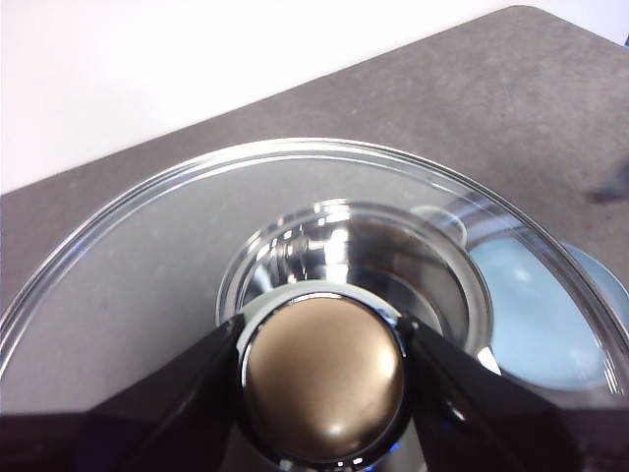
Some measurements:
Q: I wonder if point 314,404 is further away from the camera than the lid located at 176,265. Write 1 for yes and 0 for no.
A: 0
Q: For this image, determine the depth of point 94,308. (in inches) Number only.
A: 7.0
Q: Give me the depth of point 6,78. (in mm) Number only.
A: 601
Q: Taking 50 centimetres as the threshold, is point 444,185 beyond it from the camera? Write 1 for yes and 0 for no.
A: 0
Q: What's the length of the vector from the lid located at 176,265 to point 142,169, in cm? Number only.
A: 60.4
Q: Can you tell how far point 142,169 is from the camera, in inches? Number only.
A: 28.9
